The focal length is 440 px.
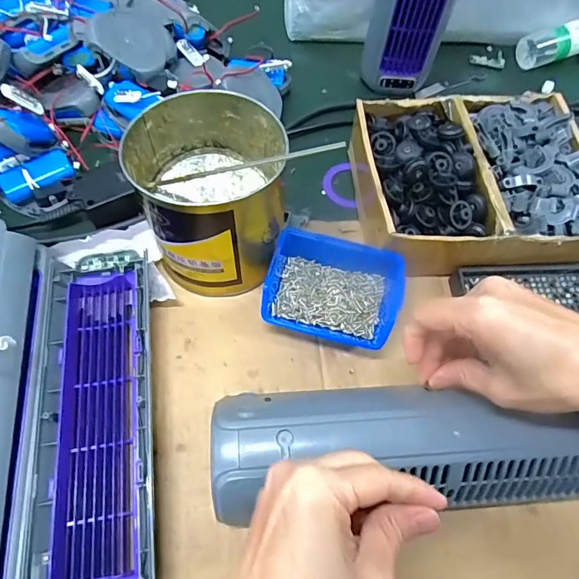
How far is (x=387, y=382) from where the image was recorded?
14.65 inches

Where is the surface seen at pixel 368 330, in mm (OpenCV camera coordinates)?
(68, 35, 379)

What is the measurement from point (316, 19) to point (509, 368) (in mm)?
498

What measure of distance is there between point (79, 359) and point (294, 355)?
17.6 centimetres

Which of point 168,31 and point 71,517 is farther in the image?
point 168,31

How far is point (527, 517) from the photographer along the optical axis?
33.2 centimetres

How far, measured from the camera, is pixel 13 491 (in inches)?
11.75

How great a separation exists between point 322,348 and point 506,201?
204 millimetres

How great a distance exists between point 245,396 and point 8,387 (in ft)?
0.57

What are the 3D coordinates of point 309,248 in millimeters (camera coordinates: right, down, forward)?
(18, -37, 395)

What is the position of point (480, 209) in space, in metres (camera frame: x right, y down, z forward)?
(0.167, -0.070, 0.385)

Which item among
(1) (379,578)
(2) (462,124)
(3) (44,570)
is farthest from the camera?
(2) (462,124)

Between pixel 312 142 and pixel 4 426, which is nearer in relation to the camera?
pixel 4 426

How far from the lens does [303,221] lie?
1.428 feet

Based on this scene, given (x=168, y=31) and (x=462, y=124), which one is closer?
(x=462, y=124)

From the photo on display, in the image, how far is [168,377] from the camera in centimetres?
36.5

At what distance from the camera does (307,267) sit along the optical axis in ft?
1.33

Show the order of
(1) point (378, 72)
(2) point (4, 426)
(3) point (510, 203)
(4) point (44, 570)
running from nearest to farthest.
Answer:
(4) point (44, 570) → (2) point (4, 426) → (3) point (510, 203) → (1) point (378, 72)

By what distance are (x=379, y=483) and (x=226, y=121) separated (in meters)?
0.30

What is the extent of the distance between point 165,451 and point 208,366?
7.3 cm

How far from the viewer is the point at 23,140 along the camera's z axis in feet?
1.35

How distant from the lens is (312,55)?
57.4 cm

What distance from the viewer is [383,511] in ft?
0.73
